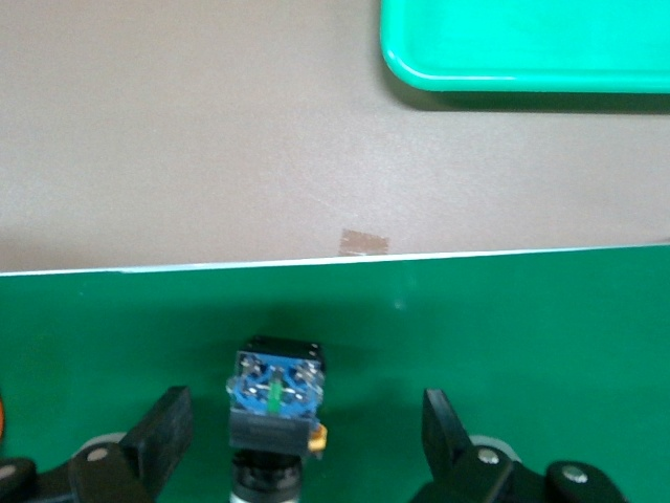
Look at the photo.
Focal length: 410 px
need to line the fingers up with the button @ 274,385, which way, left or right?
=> left
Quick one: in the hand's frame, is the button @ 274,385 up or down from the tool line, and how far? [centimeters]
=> 1.1 up
